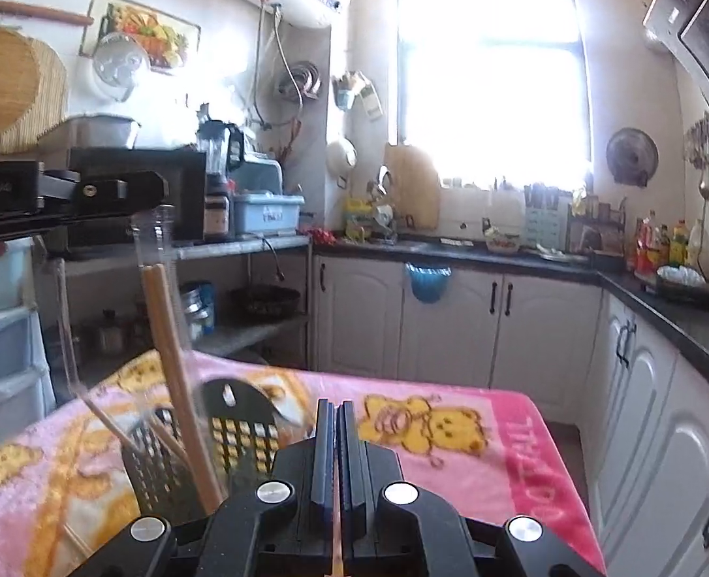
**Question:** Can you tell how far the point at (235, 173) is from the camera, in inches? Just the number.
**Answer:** 64.1

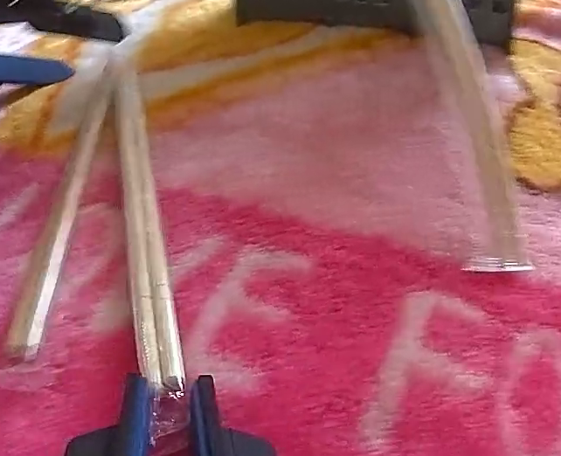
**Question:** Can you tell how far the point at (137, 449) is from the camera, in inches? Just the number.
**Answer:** 3.5

